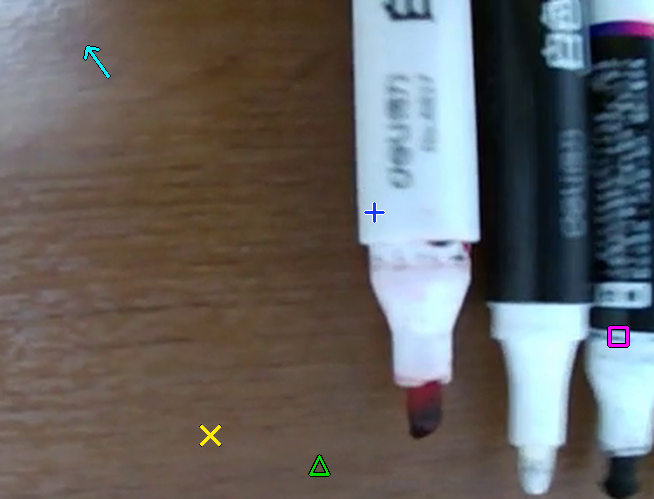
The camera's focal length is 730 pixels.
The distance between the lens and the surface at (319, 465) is 99 millimeters.
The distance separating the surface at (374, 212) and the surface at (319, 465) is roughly 37 millimeters.
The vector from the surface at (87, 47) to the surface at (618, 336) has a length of 83 millimeters.
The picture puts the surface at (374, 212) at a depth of 87 millimeters.
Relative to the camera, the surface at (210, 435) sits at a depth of 96 millimeters.
